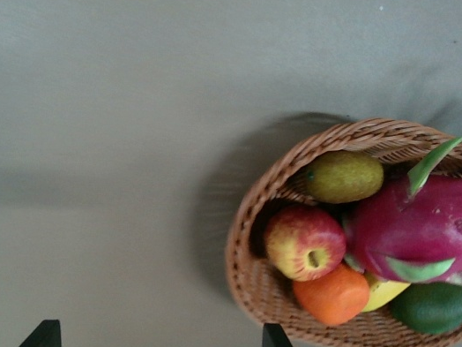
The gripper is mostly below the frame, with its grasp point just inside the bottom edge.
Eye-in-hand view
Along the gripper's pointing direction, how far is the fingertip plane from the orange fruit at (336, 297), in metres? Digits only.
0.166
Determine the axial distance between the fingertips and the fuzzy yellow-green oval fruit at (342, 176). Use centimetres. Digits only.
13.2
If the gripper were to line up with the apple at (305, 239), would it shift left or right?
right
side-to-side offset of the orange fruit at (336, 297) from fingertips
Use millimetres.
right by 160
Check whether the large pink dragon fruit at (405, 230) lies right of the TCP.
yes
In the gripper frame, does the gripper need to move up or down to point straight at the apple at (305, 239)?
up
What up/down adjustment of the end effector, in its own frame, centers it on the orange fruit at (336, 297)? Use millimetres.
down by 35
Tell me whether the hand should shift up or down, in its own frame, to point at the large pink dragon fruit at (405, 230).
up
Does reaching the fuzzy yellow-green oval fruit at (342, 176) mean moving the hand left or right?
right
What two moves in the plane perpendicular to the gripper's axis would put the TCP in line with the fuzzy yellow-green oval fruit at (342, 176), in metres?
right by 0.145; up by 0.082
